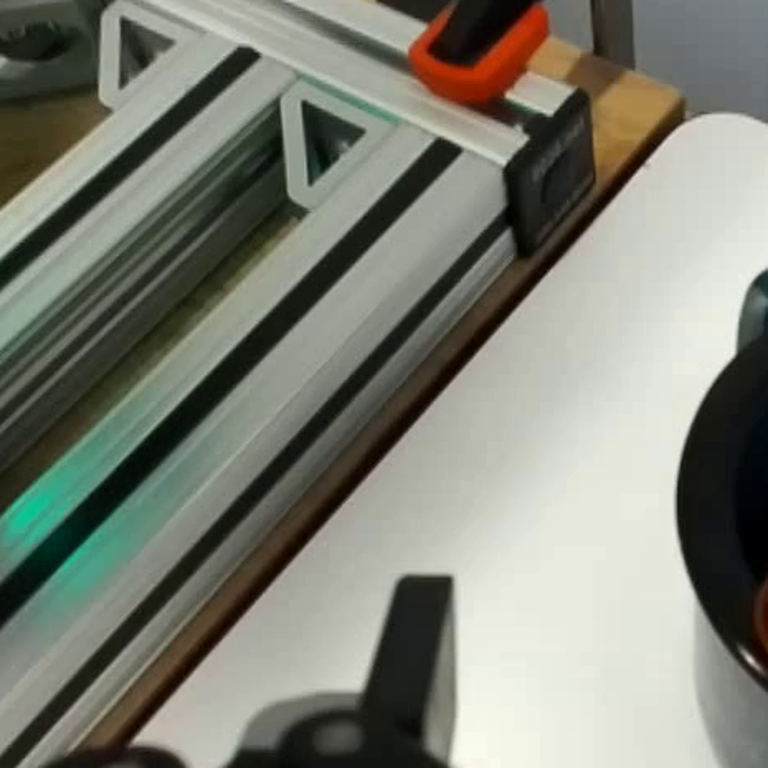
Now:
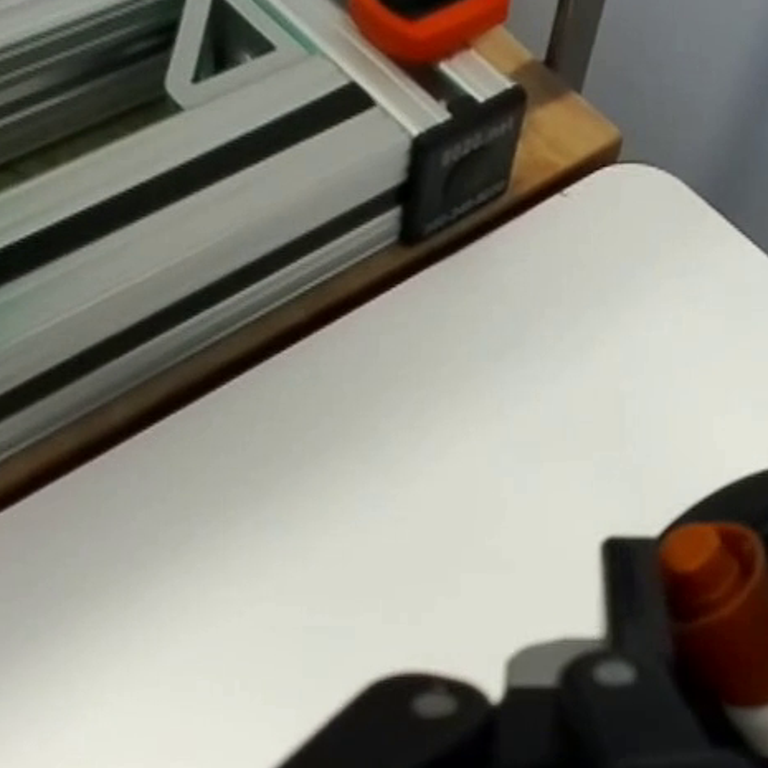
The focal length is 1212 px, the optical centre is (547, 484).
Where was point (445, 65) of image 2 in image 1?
[510, 93]
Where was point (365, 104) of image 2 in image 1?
[454, 153]
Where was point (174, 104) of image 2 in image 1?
[299, 208]
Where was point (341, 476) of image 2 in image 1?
[530, 474]
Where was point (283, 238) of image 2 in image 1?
[422, 290]
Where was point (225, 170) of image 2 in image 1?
[358, 250]
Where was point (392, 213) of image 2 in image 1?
[504, 236]
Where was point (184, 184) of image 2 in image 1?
[330, 272]
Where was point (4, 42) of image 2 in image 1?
[153, 204]
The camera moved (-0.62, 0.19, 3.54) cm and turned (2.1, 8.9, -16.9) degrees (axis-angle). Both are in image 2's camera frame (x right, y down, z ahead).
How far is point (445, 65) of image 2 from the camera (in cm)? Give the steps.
Same point in image 1: (510, 93)
Lens distortion: small
Corrected for the turn = (510, 93) rotated by (-2.1, -8.9, 16.9) degrees = (433, 116)
Parallax in y = 116 - 65 = 51 px
Pixels from centre = 116 - 484 = -368 px
Depth = (focal length * move down - pixels from centre * move ahead) / parallax = (1212 * 0.19 - (-368) * 3.54) / 51 = (230.28 - (-1302.72)) / 51 = 1533 / 51 = 30.1 cm
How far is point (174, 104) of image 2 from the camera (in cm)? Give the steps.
Same point in image 1: (299, 208)
Lens distortion: small
Corrected for the turn = (299, 208) rotated by (-2.1, -8.9, 16.9) degrees = (190, 154)
Parallax in y = 154 - 104 = 50 px
Pixels from centre = 154 - 484 = -330 px
Depth = (focal length * move down - pixels from centre * move ahead) / parallax = (1212 * 0.19 - (-330) * 3.54) / 50 = (230.28 - (-1168.2)) / 50 = 1398.48 / 50 = 28.0 cm
